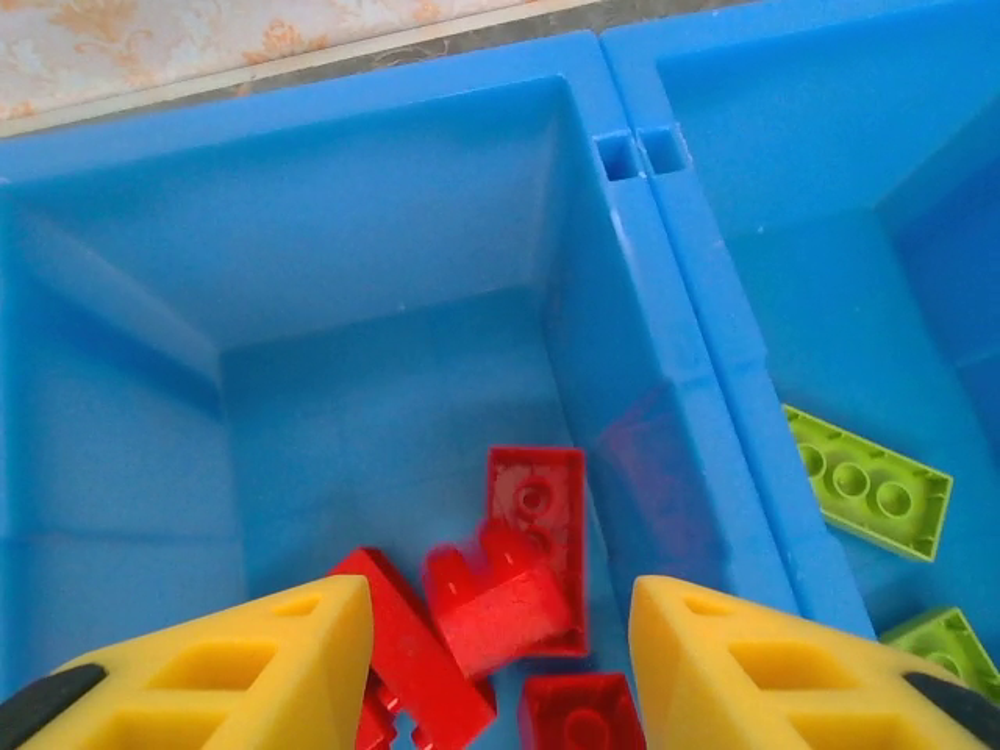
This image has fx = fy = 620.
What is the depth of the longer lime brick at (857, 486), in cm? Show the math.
Physical size ≈ 3.3 cm
Endpoints: (840, 526), (876, 444)
Size in the image = √((876 - 840)² + (526 - 444)²) = 90 px
Depth = focal length × physical size / size in the image = 620 × 3.3 / 90 = 22.7 cm
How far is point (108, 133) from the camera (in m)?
0.138
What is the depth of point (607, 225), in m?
0.139
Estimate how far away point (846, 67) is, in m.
0.166
